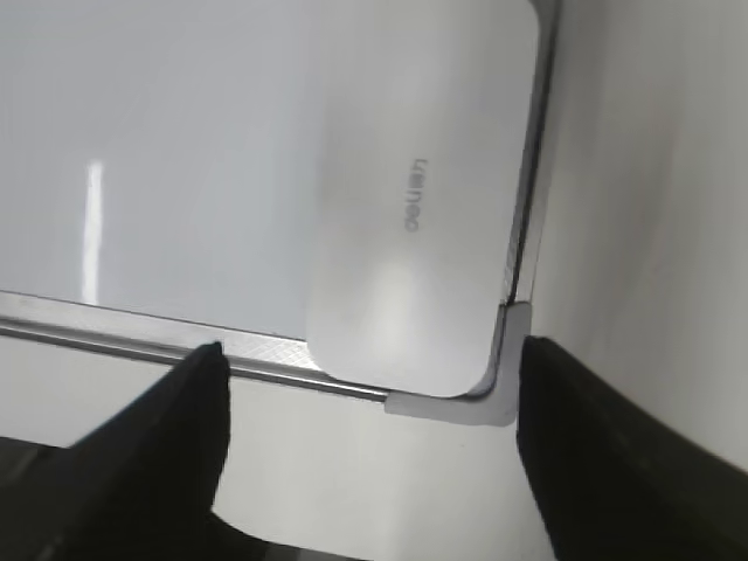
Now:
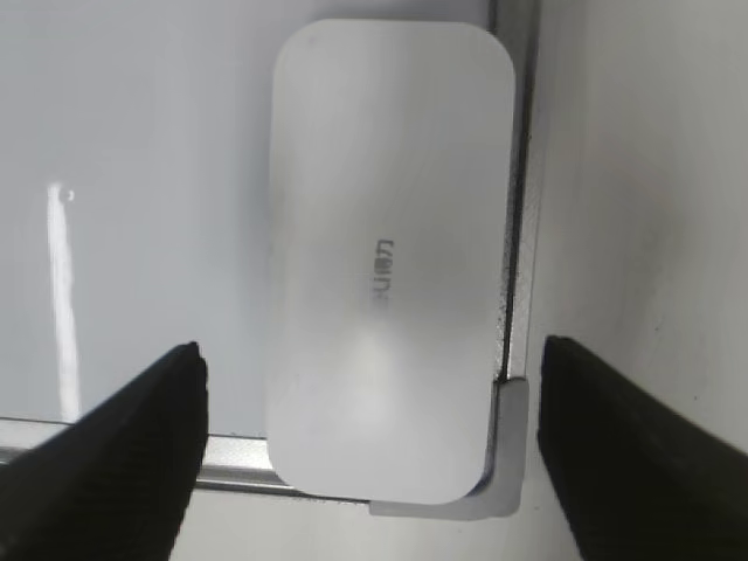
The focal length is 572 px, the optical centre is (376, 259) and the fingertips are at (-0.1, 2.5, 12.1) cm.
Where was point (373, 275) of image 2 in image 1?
[407, 189]
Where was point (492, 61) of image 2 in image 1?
[520, 15]
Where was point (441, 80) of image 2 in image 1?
[476, 27]
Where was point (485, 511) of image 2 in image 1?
[486, 418]
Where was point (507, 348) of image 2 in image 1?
[517, 276]
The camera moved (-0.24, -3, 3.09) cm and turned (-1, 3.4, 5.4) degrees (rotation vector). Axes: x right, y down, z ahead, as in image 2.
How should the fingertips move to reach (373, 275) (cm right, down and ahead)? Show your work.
Match in image 1: (407, 189)
Lens distortion: small
Without the rotation = (407, 189) rotated by (1, -3.4, -5.4) degrees = (366, 178)
Disparity in y = 178 - 275 = -97 px
Pixels from centre = 178 - 259 = -81 px
Depth = (focal length * move down - pixels from centre * move ahead) / disparity = (572 * (-3) - (-81) * 3.09) / (-97) = (-1716 - (-250.29)) / (-97) = -1465.71 / (-97) = 15.1 cm
Right of the camera = (x - centre x) * depth / focal length = (373 - 376) * 15.1 / 572 = -0.1 cm
Down from the camera = (y - centre y) * depth / focal length = (275 - 259) * 15.1 / 572 = 0.4 cm
From the fingertips = (right, down, depth) - fingertips = (-0.1, 0.4, 15.1) - (-0.1, 2.5, 12.1) = (0.0, -2.1, 3.0) cm
Would the fingertips close on that exact spot? no
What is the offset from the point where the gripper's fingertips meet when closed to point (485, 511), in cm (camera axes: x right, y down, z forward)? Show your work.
Match in image 1: (486, 418)
Lens distortion: small
Without the rotation = (486, 418) rotated by (1, -3.4, -5.4) degrees = (465, 396)
Disparity in y = 396 - 511 = -115 px
Pixels from centre = 396 - 259 = 137 px
Depth = (focal length * move down - pixels from centre * move ahead) / disparity = (572 * (-3) - 137 * 3.09) / (-115) = (-1716 - 423.33) / (-115) = -2139.33 / (-115) = 18.6 cm
Right of the camera = (x - centre x) * depth / focal length = (485 - 376) * 18.6 / 572 = 3.5 cm
Down from the camera = (y - centre y) * depth / focal length = (511 - 259) * 18.6 / 572 = 8.2 cm
From the fingertips = (right, down, depth) - fingertips = (3.5, 8.2, 18.6) - (-0.1, 2.5, 12.1) = (3.6, 5.7, 6.5) cm
Would the fingertips close on that exact spot? no
